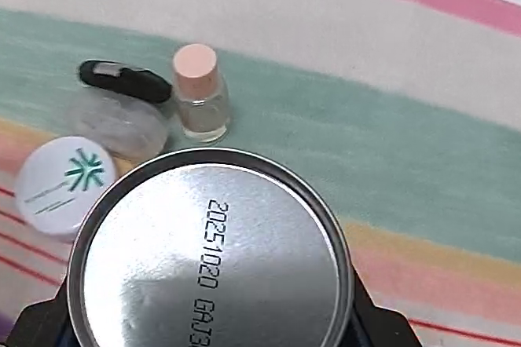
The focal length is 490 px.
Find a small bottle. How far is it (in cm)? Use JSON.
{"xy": [199, 89], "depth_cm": 22.6}
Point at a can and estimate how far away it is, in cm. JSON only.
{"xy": [208, 270], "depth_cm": 9.1}
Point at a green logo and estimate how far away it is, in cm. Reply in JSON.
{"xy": [86, 167], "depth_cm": 24.6}
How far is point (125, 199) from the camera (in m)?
0.096
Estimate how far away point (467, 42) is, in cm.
28.7
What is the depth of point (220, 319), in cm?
8.7
